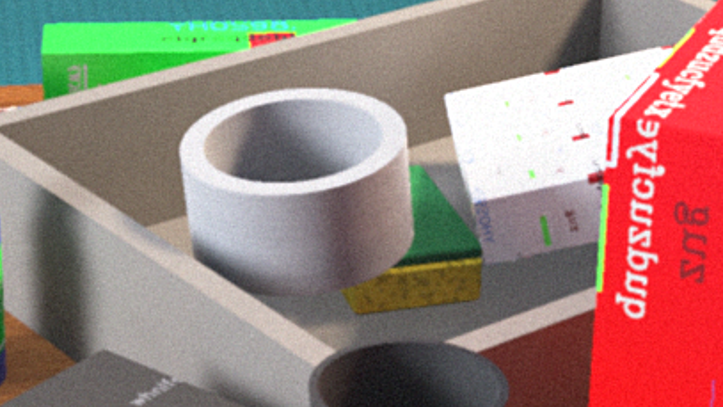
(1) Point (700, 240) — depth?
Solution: approximately 29.8in
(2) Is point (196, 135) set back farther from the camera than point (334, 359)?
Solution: yep
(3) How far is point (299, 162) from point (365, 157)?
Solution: approximately 1.3in
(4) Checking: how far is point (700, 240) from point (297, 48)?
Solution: approximately 17.8in
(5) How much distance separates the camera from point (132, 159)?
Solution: approximately 44.9in
